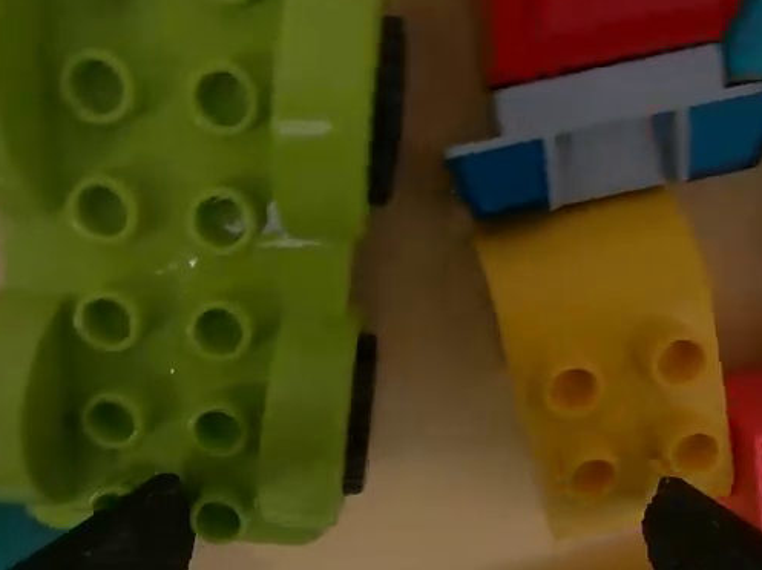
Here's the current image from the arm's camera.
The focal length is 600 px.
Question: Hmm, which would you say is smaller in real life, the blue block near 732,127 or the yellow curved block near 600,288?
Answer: the blue block

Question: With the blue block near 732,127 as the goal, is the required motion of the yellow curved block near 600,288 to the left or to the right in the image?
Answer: right

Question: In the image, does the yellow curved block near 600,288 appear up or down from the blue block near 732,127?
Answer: down

